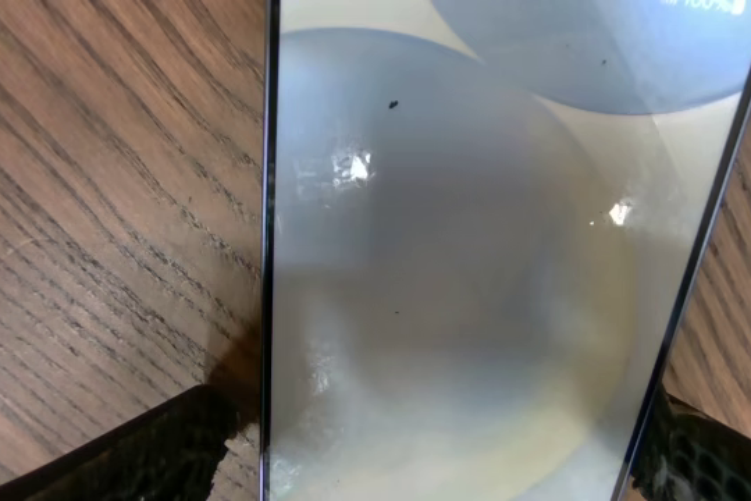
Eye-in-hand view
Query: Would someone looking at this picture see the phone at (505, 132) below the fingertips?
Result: No.
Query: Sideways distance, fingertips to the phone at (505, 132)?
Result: Close to 1.4 cm to the right.
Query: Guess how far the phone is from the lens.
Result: That's 8.0 cm.
